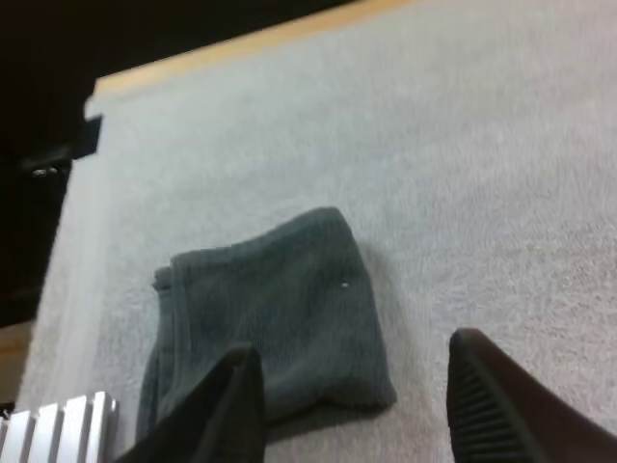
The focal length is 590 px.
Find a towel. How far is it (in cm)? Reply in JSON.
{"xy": [287, 291], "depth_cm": 39.4}
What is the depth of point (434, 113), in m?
0.510
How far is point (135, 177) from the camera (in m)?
0.622
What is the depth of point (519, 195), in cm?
40.7
